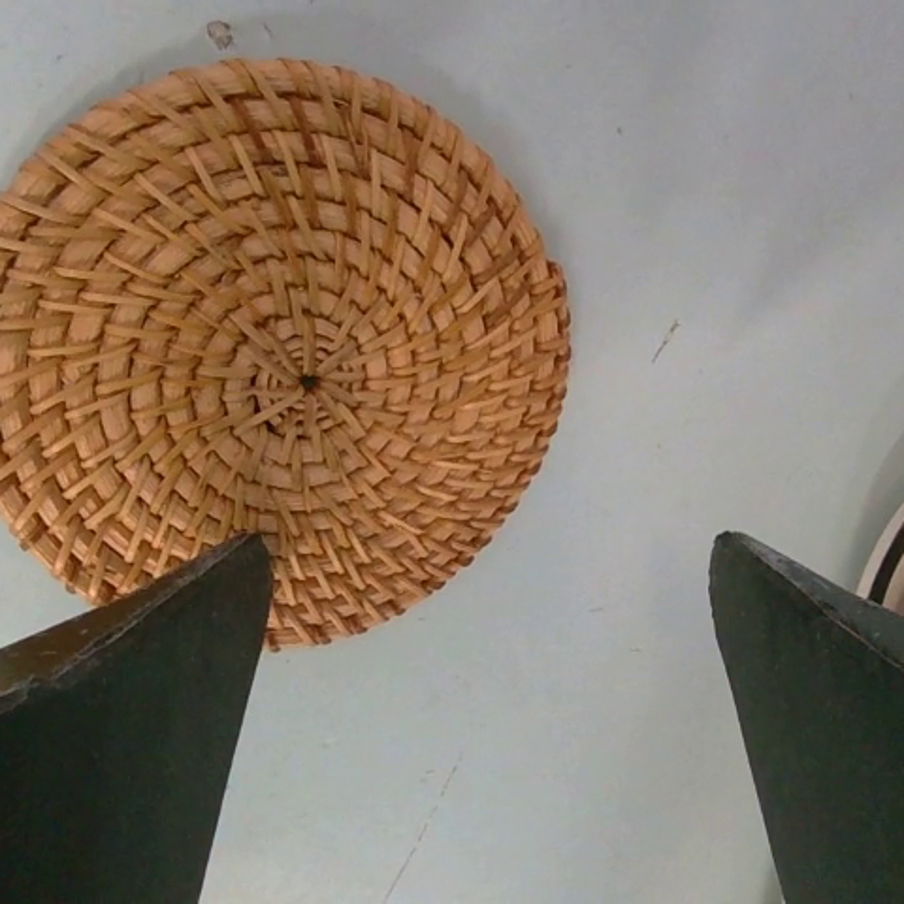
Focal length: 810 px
How far is the woven tan coaster at (258, 349) from the end of the gripper fingers? Roughly is fine. Close to 54 millimeters.
